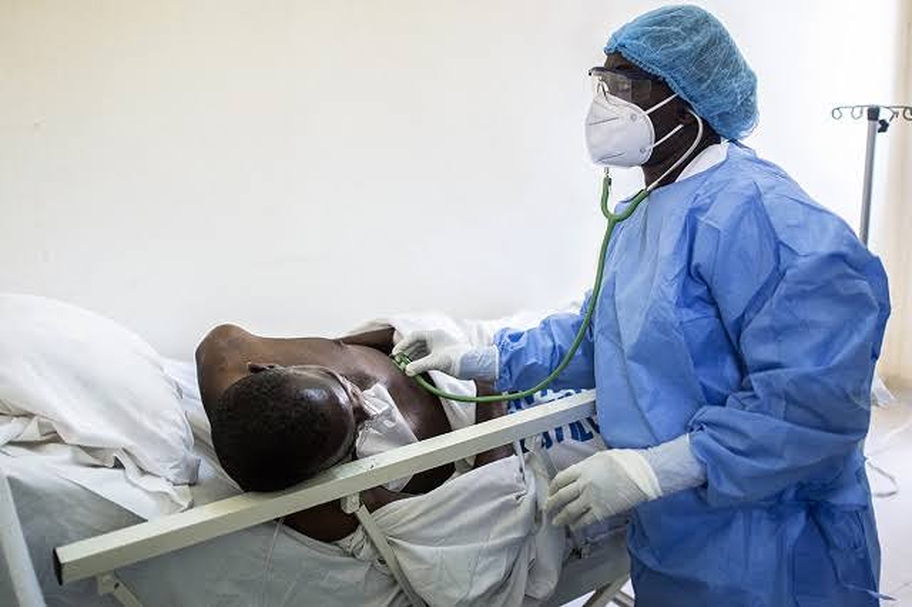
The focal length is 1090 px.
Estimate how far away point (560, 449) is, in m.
1.635
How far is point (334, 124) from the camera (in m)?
1.979
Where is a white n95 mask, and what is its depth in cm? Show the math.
Location: (622, 131)
Opposite edges: (586, 130), (680, 128)
Size in pixels = √((680 - 586)² + (130 - 128)²) = 94 px
Real size ≈ 12.3 cm
Depth = focal length × real size / size in pixels = 1090 × 12.3 / 94 = 142.6 cm
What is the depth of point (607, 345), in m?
1.422
